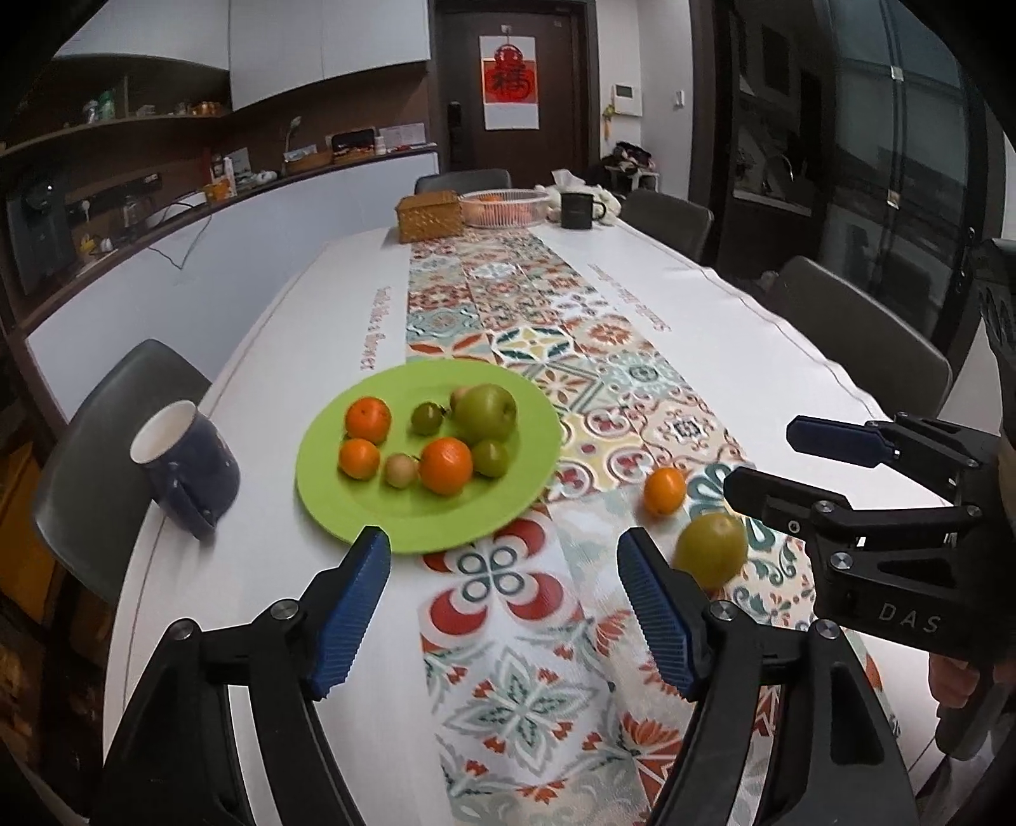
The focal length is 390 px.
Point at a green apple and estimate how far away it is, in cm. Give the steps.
Pixel: (484, 414)
Opposite edges: (454, 416), (516, 410)
Size in the image = √((516 − 454)² + (416 − 410)²) = 62 px
Physical size ≈ 4.8 cm
Depth = focal length × physical size ÷ size in the image = 390 × 4.8 ÷ 62 = 30.2 cm
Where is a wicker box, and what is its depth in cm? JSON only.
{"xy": [428, 216], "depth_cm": 81.9}
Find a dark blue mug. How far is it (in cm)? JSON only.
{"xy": [192, 471], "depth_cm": 23.5}
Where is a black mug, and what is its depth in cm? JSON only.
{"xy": [576, 204], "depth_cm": 84.2}
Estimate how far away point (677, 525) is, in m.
0.255
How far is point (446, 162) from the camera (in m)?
1.761
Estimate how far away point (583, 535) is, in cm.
25.6
